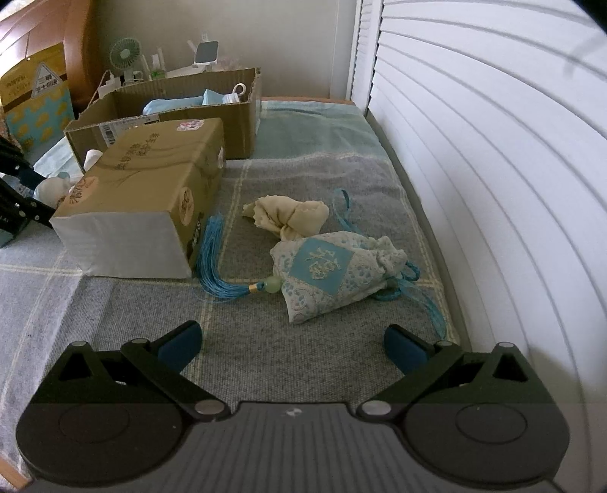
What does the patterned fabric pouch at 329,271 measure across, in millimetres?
It's about 42 mm across.
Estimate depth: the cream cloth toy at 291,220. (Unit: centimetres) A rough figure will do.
The camera is 17 cm from the cream cloth toy at 291,220.
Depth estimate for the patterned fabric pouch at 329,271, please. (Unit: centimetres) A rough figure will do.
The patterned fabric pouch at 329,271 sits about 15 cm away.
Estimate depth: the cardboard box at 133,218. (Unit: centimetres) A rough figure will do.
13 cm.
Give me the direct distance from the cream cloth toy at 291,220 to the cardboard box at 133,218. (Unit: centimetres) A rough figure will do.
Estimated: 9 cm.
